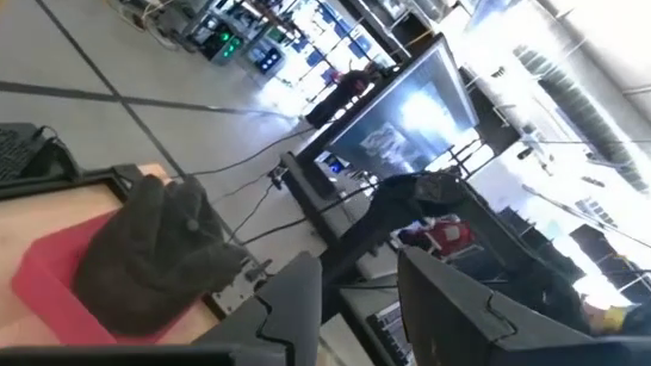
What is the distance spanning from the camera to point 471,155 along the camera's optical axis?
4.921 meters

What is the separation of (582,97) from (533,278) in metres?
4.320

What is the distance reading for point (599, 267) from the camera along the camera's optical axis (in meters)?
4.426

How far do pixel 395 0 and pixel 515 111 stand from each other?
214.4 centimetres

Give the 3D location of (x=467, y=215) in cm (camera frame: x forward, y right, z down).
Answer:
(52.9, 19.5, 4.4)

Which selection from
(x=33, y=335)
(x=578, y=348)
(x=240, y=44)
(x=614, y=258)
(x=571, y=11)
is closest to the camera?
(x=578, y=348)

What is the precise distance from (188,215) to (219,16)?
4679 mm

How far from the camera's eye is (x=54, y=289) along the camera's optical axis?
1.389 ft

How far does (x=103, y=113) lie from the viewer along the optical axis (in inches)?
95.13

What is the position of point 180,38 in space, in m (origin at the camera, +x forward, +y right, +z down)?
(4.515, -1.700, -1.691)

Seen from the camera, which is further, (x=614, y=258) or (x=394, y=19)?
(x=394, y=19)

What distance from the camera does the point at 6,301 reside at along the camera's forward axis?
43.5cm

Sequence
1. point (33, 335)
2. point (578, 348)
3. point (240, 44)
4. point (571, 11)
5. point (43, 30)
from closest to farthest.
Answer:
point (578, 348), point (33, 335), point (43, 30), point (571, 11), point (240, 44)

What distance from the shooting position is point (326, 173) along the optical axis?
1160mm

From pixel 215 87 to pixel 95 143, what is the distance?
235.9 centimetres

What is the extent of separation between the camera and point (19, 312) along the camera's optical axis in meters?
0.436

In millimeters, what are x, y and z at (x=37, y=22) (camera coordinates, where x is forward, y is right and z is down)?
(2528, -1911, -1068)

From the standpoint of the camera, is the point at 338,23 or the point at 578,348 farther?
the point at 338,23

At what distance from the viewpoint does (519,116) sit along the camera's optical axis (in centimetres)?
479.0

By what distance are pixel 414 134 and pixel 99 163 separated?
5.639 ft

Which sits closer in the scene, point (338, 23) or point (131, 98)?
point (131, 98)

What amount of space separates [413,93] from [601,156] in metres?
3.910

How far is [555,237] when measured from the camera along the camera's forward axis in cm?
467.4
